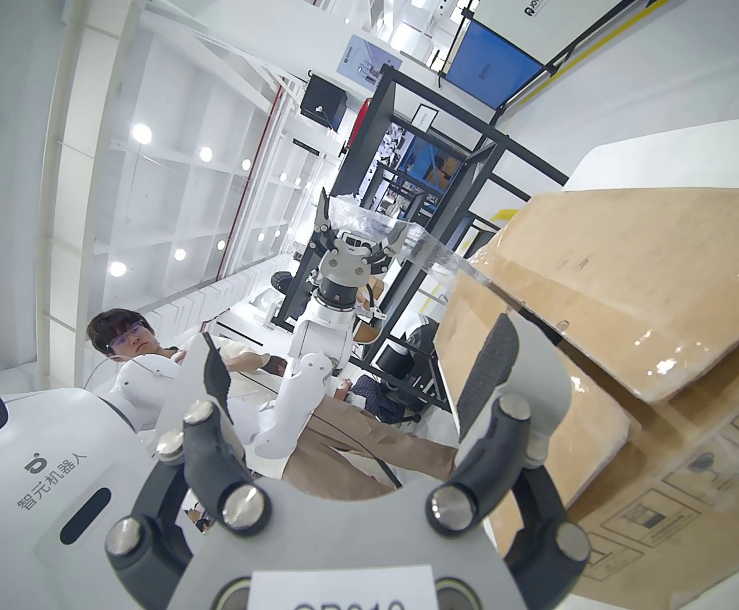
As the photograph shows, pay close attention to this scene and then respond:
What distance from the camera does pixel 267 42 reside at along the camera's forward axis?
3310 mm

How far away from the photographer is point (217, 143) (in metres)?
4.50

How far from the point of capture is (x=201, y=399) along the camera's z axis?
0.08 metres

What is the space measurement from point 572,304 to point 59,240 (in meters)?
4.78

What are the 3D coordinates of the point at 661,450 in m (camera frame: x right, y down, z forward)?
(0.136, 0.069, 0.116)

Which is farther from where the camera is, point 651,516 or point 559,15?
point 559,15

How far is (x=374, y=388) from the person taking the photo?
1.46 meters

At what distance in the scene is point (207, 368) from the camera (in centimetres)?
9.4

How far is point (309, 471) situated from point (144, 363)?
22.12 inches

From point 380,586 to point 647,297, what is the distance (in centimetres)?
19.1

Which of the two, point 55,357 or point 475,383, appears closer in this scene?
point 475,383

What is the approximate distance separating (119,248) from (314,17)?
390.6 centimetres

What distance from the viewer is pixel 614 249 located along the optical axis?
18.4 cm

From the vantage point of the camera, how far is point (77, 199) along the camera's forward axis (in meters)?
3.05

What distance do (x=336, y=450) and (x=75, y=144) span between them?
4484 millimetres

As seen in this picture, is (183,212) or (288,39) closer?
(288,39)

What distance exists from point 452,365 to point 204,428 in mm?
294

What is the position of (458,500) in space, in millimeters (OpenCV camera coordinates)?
(19, 40, 54)

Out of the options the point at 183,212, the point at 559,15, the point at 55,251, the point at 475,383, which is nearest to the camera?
the point at 475,383

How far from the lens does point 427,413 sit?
57.12 inches

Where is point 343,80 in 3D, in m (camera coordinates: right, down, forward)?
(-0.251, -2.783, 3.455)

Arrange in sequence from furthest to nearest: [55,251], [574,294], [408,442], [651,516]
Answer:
[55,251]
[408,442]
[574,294]
[651,516]

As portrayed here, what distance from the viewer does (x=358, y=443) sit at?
90.0 cm
